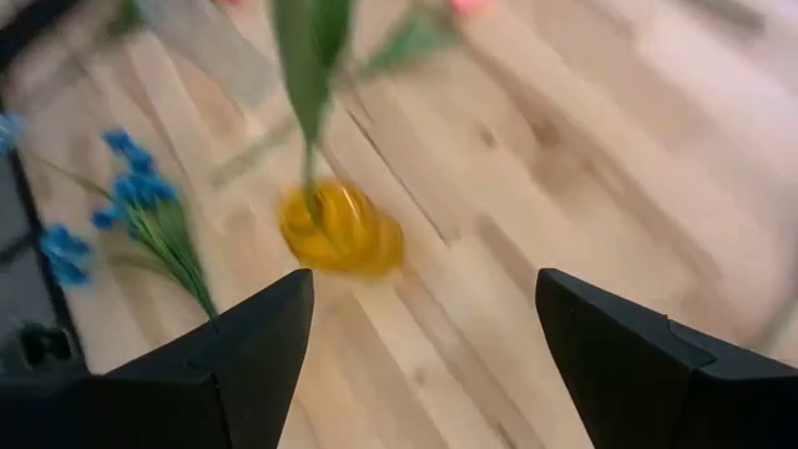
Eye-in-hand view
Input: Suppose a laser rangefinder on the camera measures both. Which reflection returns later, the leaf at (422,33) or the yellow vase?
Output: the leaf
Input: Were both items moved onto the same ray from the camera without changing their distances, which would be the occluded one, the yellow vase or the leaf?
Output: the leaf
Input: In a coordinate system for this image where y increases upward, would the yellow vase get a lower y value than the leaf?
Output: yes
Input: If you rotated this photo by 180 degrees, would the leaf be the higher of the two, compared with the yellow vase?
Output: no
